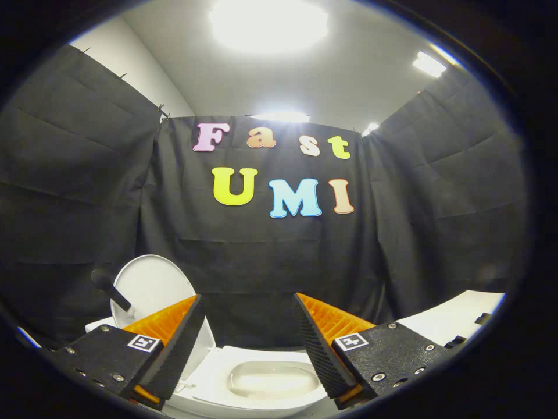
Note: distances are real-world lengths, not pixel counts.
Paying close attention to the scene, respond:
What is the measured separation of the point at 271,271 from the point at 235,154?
1.081 m

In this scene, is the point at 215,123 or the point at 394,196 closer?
the point at 394,196

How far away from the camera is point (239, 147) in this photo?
59.93 inches

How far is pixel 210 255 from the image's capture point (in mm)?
1140

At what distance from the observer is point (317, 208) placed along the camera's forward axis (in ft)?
4.609

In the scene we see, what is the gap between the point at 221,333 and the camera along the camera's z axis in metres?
0.946

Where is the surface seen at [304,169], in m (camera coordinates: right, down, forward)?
(0.213, -0.374, 1.529)

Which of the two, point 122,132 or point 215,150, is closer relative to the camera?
point 122,132

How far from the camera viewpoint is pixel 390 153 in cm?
139.3

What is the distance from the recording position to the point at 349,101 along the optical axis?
9.341ft

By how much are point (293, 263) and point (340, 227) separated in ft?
1.525

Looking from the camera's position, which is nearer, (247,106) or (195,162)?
(195,162)

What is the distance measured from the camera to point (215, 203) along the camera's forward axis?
4.241 ft

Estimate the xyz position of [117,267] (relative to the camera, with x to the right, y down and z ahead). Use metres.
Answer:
(-0.912, 0.380, 0.745)

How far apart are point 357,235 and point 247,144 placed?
4.077ft

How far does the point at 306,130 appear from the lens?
1.730 meters

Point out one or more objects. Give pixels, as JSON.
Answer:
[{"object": "white toilet", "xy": [209, 381]}, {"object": "short black handle", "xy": [110, 289]}]

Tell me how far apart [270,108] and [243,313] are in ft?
12.747
